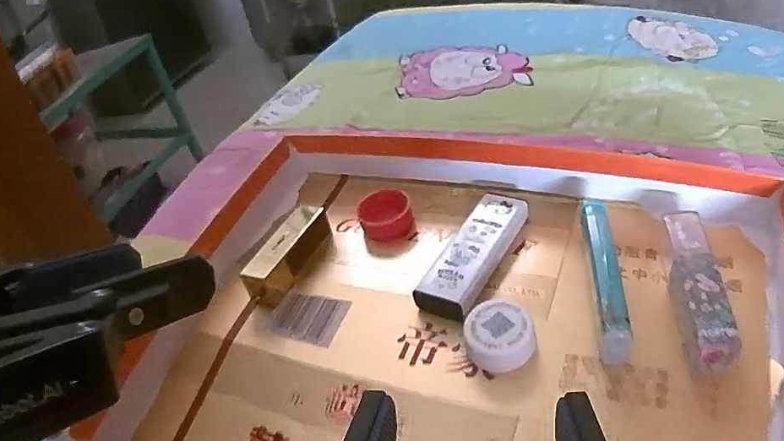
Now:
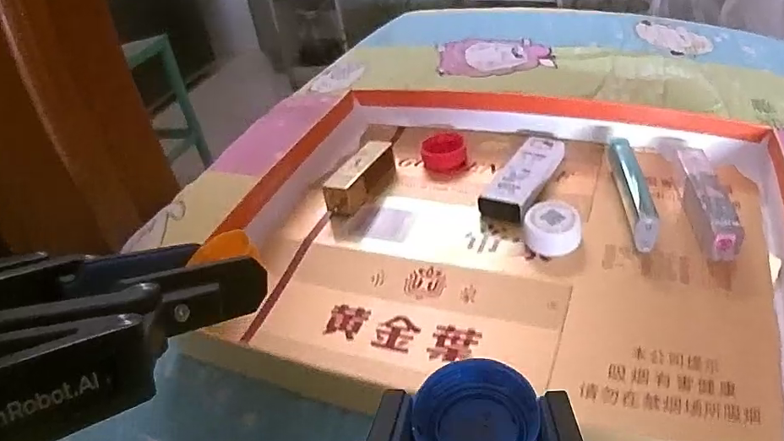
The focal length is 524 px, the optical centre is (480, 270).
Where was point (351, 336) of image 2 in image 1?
out of view
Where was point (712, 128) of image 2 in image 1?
[710, 181]
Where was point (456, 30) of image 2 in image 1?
[424, 37]
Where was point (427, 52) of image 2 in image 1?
[388, 66]
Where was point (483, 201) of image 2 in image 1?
[419, 295]
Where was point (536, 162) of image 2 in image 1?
[487, 235]
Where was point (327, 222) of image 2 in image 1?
[250, 313]
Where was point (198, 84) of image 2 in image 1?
[192, 76]
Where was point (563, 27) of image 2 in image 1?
[545, 28]
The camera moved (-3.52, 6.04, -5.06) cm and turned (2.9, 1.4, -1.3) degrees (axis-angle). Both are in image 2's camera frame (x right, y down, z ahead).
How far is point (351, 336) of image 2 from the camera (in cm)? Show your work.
Same point in image 1: out of view, so can't triangulate
Estimated depth: about 24.0 cm
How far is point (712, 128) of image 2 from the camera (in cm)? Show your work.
Same point in image 1: (710, 181)
Lens distortion: too large to triangulate
Estimated depth: about 30.4 cm
